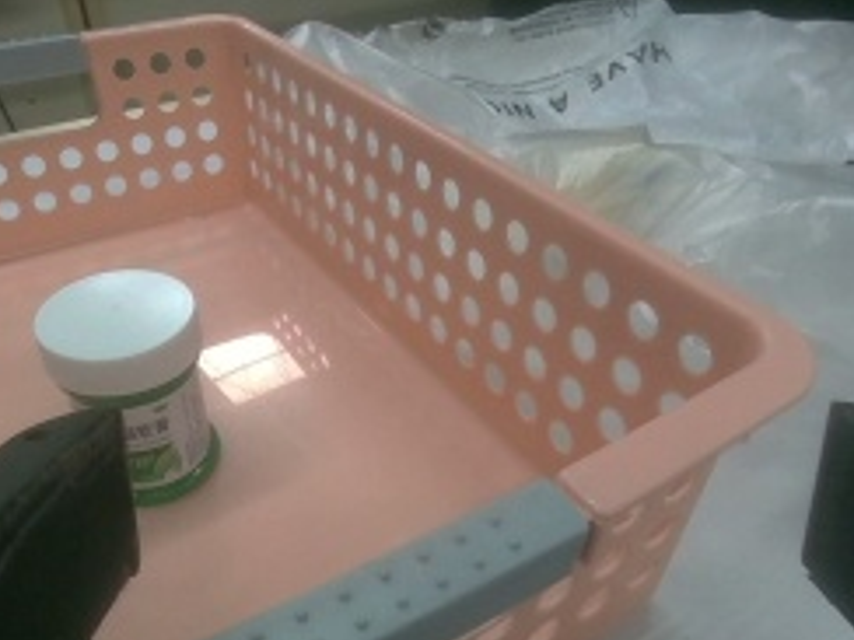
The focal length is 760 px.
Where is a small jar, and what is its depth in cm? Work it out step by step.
Position in the image: (120, 323)
Endpoints: (106, 273), (152, 503)
Size in the image = √((152 − 106)² + (503 − 273)²) = 235 px
True size ≈ 6.5 cm
Distance = focal length × true size / size in the image = 760 × 6.5 / 235 = 21.0 cm
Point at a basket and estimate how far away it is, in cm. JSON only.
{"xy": [463, 347], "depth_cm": 23.9}
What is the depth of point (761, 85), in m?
0.450
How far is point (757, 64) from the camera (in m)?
0.456
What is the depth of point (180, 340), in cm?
19.1
